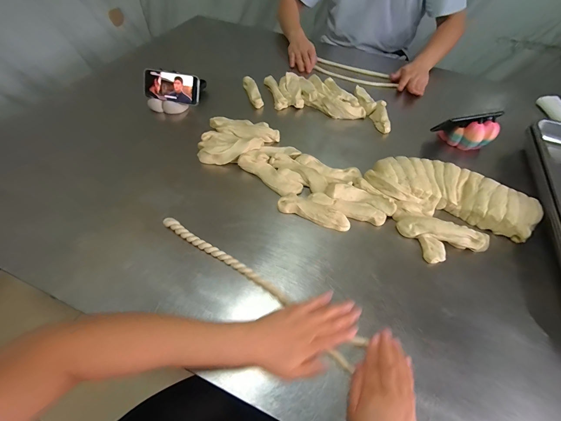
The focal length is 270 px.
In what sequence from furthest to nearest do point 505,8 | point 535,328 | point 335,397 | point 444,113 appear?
point 505,8
point 444,113
point 535,328
point 335,397

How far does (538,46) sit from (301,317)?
166.8cm

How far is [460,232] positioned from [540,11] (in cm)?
134.8

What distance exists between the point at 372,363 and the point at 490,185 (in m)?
0.456

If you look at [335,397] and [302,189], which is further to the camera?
[302,189]

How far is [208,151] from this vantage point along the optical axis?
58.0 centimetres

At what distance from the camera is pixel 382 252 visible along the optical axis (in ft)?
1.602

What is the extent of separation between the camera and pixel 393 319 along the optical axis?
1.364 feet

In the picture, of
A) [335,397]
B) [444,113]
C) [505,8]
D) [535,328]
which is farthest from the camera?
[505,8]

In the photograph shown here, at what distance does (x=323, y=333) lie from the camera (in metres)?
0.377

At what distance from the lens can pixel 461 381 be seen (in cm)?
37.1

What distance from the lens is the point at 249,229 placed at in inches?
19.84

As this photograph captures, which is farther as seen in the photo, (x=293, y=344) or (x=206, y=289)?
(x=206, y=289)

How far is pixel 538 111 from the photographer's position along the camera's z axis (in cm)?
83.0

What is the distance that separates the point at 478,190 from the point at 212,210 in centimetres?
54.8

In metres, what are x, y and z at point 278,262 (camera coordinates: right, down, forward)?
(-0.004, 0.091, 0.461)

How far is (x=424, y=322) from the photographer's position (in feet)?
1.370

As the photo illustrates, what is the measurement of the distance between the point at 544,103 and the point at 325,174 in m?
0.798

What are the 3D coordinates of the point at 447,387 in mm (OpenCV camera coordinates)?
(231, 245, 366)

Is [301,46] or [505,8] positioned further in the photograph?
[505,8]

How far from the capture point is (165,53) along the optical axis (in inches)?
33.66

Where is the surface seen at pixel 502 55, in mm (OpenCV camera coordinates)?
(1056, -739, 1263)

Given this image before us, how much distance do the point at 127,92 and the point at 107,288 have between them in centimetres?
58.3
